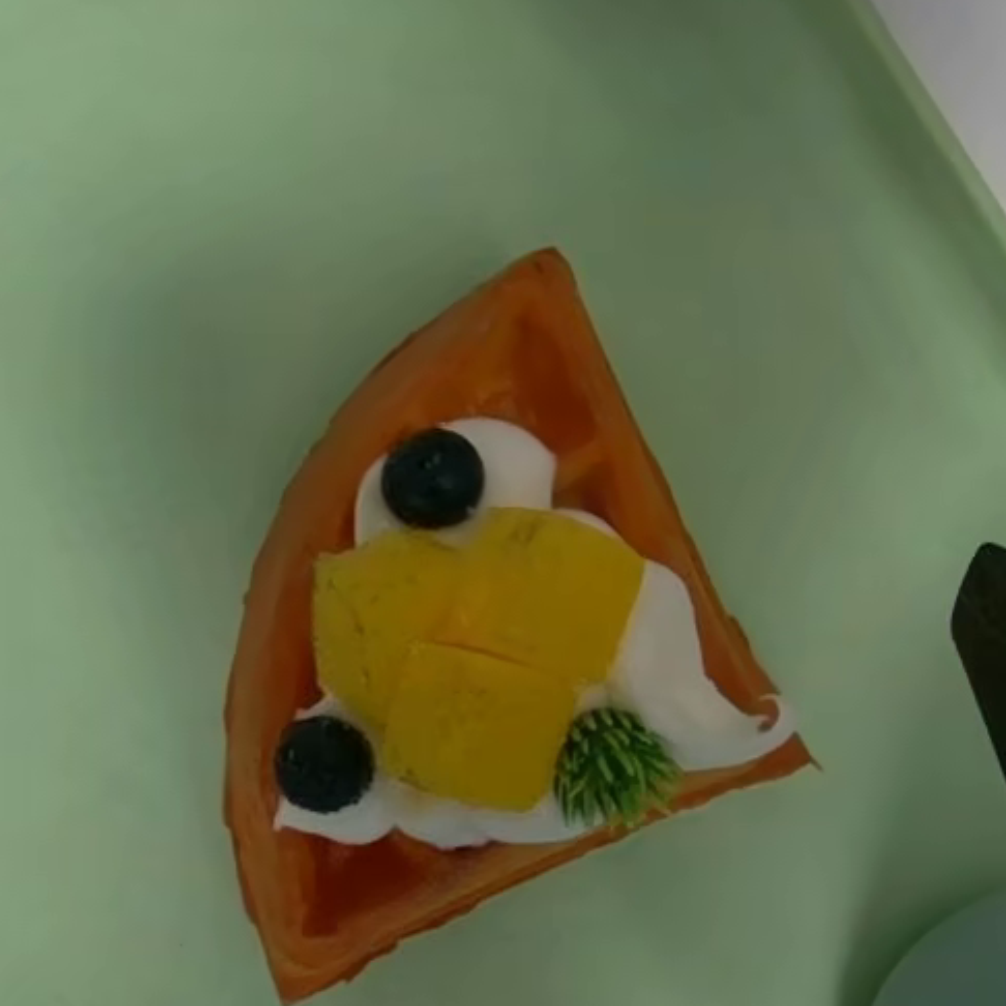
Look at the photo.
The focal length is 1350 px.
What's the camera depth reading for the green sprig at (611, 777)?
[A] 10.3cm
[B] 16.6cm
[C] 6.3cm
[D] 3.9cm
[B]
Can I get the width of the green sprig at (611, 777)? Measure in cm.
1.5cm
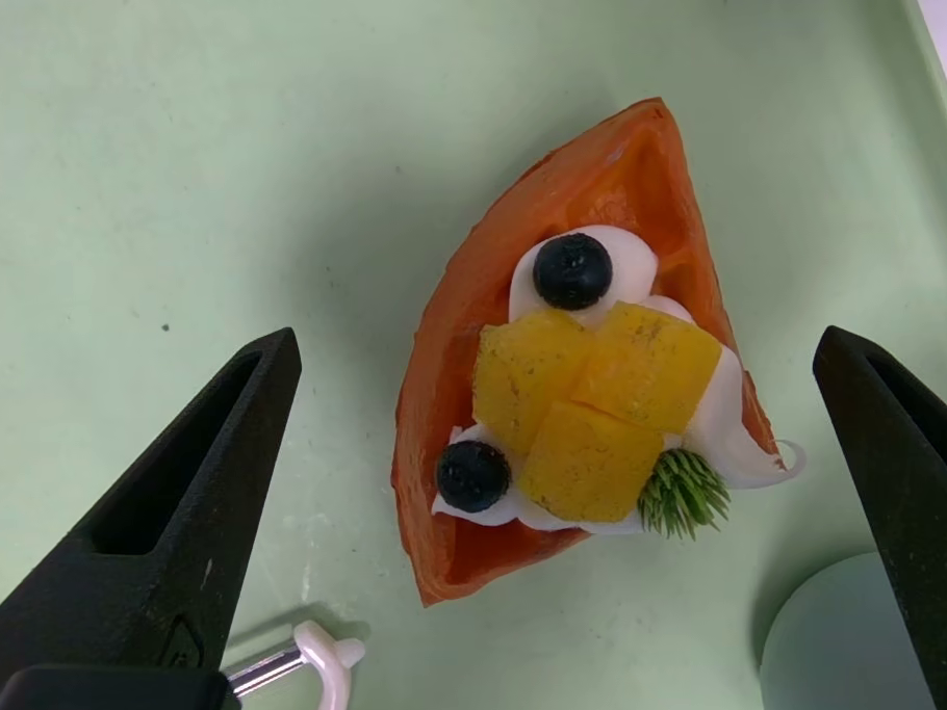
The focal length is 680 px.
What's the camera depth reading for the green sprig at (683, 500)?
[A] 11.4cm
[B] 17.9cm
[A]
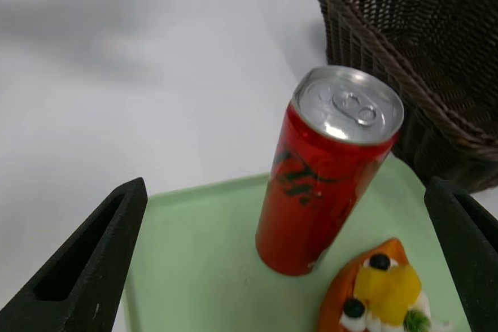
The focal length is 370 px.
What's the camera depth reading for the can at (344, 111)?
[A] 32.1cm
[B] 17.2cm
[B]
